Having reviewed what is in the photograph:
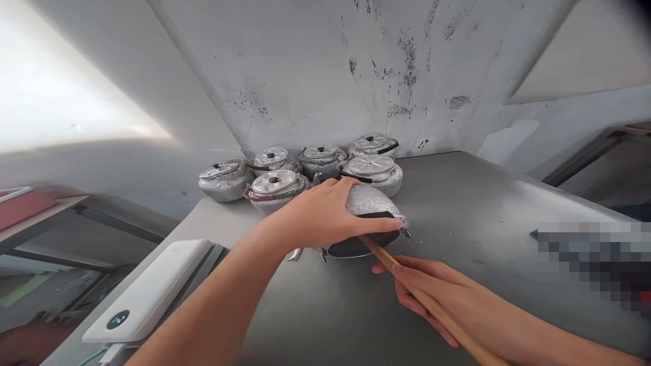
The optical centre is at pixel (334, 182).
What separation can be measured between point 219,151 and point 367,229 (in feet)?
2.342

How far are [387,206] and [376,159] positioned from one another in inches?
7.67

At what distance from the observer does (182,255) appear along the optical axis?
262 millimetres

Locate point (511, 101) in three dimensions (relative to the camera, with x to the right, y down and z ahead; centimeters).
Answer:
(52.5, -31.8, 47.6)

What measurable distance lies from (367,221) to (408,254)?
0.175 metres

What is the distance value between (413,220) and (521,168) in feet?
2.270

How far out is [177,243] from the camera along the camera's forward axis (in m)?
0.289

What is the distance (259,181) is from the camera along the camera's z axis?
14.37 inches

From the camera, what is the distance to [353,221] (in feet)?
0.526

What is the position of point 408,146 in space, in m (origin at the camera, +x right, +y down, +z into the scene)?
(0.272, -0.174, 0.590)

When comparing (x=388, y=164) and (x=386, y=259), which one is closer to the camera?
(x=386, y=259)

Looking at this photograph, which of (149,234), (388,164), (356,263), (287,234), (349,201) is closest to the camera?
(287,234)

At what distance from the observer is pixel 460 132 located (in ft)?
1.811

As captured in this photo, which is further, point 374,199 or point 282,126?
point 282,126

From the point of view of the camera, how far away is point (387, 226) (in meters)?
0.171

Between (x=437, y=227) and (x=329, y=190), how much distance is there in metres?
0.251

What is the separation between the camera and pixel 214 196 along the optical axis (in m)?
0.443

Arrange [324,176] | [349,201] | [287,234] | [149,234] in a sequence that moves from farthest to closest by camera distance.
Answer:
[149,234], [324,176], [349,201], [287,234]

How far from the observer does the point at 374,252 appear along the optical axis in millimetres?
231

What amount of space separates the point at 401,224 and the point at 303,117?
0.459 metres

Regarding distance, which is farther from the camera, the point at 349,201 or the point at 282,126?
the point at 282,126

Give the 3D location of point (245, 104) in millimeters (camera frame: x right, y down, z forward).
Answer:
(-242, -278, 435)

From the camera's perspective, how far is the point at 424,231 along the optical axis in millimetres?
301
